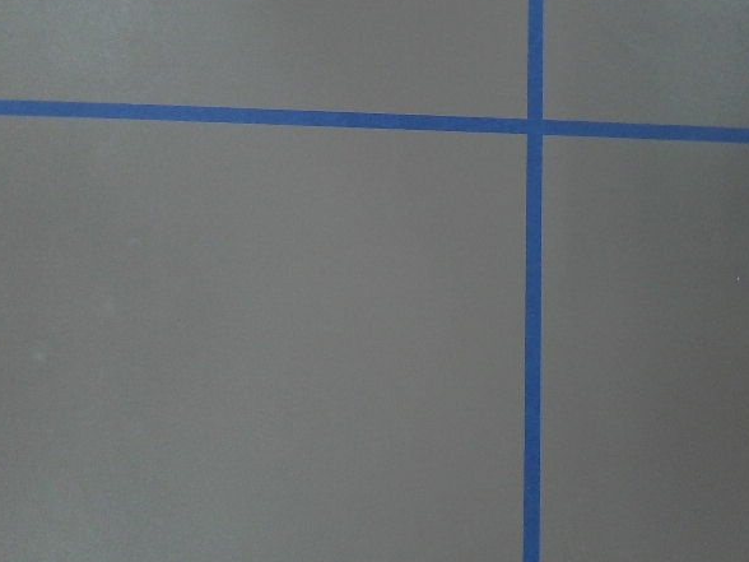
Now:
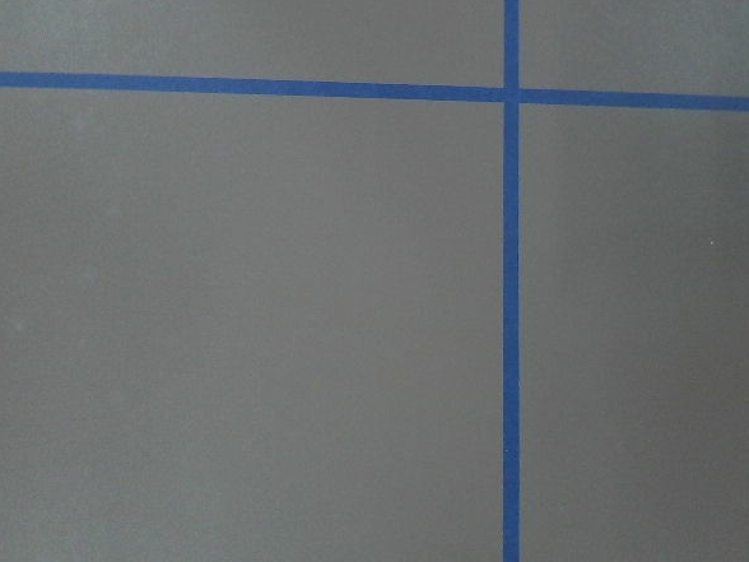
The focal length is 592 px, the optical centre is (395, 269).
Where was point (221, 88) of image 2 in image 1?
[242, 118]
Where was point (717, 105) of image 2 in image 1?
[744, 137]
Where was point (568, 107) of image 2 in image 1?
[592, 139]
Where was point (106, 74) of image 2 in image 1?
[128, 103]
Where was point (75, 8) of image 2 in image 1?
[98, 37]
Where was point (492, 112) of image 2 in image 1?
[515, 144]
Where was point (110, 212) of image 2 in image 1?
[130, 242]
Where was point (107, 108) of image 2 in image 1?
[129, 138]
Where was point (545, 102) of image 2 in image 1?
[569, 134]
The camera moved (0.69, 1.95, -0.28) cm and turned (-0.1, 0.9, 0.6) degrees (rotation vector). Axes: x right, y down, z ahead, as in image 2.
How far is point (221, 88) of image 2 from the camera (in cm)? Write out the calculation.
Same point in image 1: (242, 118)
Lens distortion: small
Without the rotation = (242, 118) rotated by (0.1, -0.9, -0.6) degrees = (230, 118)
Disparity in y = 118 - 88 = 30 px
Pixels from centre = 118 - 269 = -151 px
Depth = (focal length * move down - pixels from centre * move ahead) / disparity = (592 * 1.95 - (-151) * (-0.28)) / 30 = (1154.4 - 42.28) / 30 = 1112.12 / 30 = 37.1 cm
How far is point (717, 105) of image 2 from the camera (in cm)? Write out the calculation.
Same point in image 1: (744, 137)
Lens distortion: small
Without the rotation = (744, 137) rotated by (0.1, -0.9, -0.6) degrees = (730, 134)
Disparity in y = 134 - 105 = 29 px
Pixels from centre = 134 - 269 = -135 px
Depth = (focal length * move down - pixels from centre * move ahead) / disparity = (592 * 1.95 - (-135) * (-0.28)) / 29 = (1154.4 - 37.8) / 29 = 1116.6 / 29 = 38.5 cm
